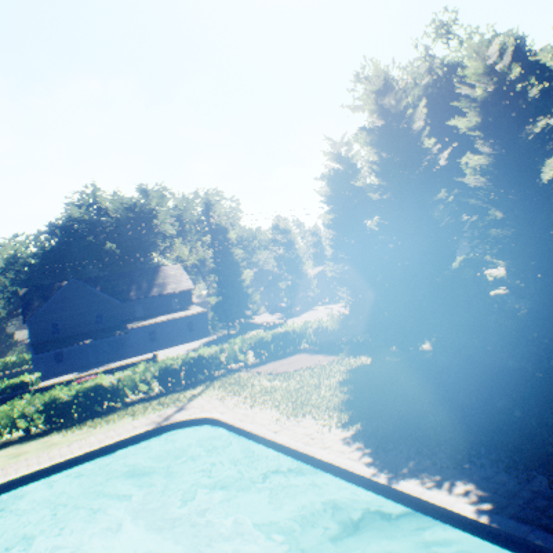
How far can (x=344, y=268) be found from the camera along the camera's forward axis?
23993 mm

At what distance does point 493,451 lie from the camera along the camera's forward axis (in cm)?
1100

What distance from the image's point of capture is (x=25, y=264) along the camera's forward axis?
73451mm

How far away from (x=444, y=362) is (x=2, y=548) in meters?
18.3

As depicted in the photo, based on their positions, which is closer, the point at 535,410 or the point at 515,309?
the point at 535,410

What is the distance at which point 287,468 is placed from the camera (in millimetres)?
15383

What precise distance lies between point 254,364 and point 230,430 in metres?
12.5

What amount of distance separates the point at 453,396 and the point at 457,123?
975 cm

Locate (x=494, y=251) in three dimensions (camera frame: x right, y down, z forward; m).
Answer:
(8.10, -0.95, 15.62)

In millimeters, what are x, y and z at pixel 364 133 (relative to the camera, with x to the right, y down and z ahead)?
(4128, -6686, 19400)

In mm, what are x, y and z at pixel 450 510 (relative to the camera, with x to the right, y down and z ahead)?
(3522, 4587, 9278)

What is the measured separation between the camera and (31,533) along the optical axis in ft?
62.8

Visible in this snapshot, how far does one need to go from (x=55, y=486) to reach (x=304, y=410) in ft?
33.1

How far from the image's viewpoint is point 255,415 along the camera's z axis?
19.3 meters

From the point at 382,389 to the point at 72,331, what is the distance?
170 feet

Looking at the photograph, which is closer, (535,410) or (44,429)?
(535,410)

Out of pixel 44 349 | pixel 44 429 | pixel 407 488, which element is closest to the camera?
pixel 407 488

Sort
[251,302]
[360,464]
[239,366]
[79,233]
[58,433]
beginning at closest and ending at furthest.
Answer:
[360,464] → [58,433] → [239,366] → [251,302] → [79,233]

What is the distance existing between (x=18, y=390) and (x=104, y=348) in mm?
21705

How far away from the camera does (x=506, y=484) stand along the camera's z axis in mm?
9573

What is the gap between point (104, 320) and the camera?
205 feet

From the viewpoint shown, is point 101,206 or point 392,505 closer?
point 392,505

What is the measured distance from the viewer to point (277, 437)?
15.9 metres
